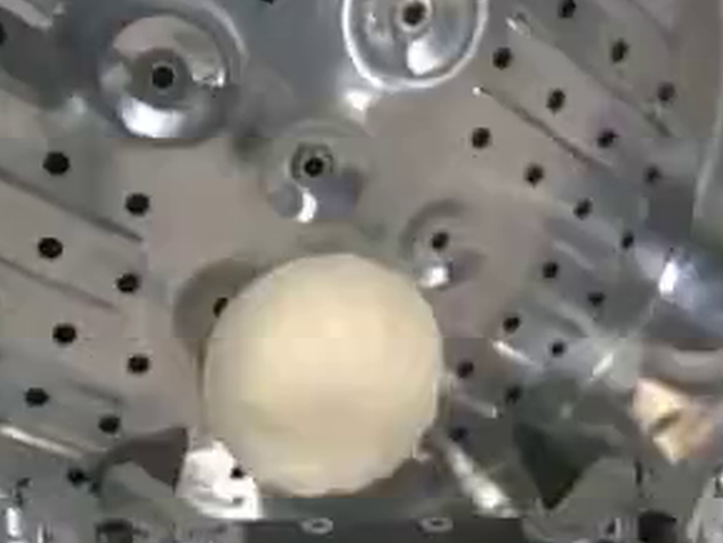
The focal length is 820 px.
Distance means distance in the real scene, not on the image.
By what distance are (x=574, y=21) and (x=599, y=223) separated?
0.070 m

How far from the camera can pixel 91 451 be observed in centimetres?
25.6

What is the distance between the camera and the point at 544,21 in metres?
0.242

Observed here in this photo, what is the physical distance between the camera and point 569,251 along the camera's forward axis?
0.280m

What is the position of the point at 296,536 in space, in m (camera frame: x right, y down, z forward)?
(-0.011, 0.043, 0.133)

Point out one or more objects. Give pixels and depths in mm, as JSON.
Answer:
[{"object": "perforated tray", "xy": [16, 156], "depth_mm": 211}]

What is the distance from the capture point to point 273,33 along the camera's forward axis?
0.716ft

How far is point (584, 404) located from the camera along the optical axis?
0.298m

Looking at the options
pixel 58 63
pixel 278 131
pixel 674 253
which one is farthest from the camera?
pixel 674 253

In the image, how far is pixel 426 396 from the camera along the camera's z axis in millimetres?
241

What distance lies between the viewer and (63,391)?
0.245 metres

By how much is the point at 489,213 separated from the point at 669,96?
7.1 centimetres

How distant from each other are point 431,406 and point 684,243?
11.2 centimetres

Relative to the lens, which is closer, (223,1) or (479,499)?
(223,1)

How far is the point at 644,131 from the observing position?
0.885 ft

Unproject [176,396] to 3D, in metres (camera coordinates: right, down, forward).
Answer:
(-0.059, 0.040, 0.260)

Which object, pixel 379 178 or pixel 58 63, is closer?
pixel 58 63

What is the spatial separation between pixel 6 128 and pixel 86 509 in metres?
0.117
